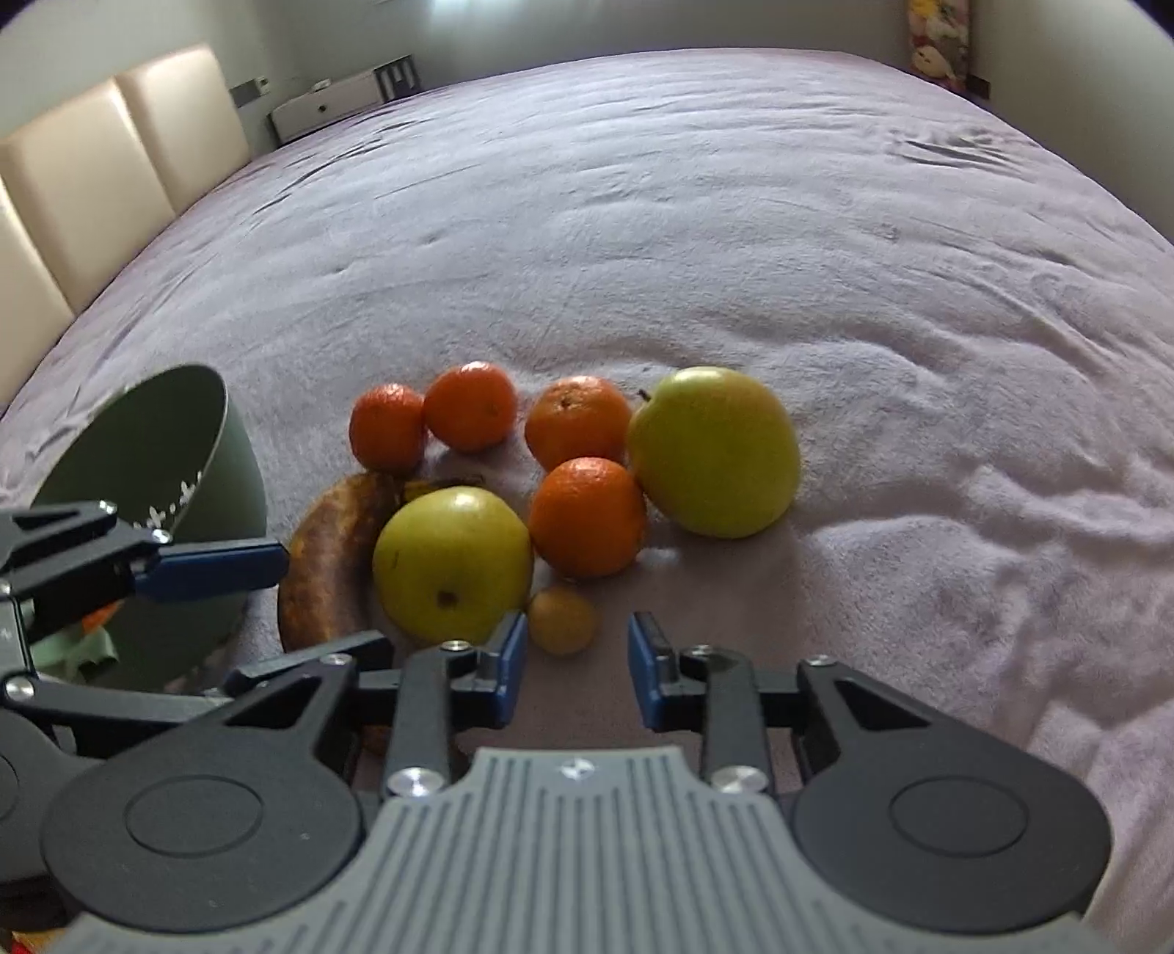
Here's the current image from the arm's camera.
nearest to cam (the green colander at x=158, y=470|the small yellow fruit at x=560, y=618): small yellow fruit
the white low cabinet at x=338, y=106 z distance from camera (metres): 1.471
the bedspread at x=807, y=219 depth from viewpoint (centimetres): 35.9
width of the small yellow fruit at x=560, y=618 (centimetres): 2.6
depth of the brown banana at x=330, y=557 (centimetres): 21.1
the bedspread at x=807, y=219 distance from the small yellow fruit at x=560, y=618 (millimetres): 357
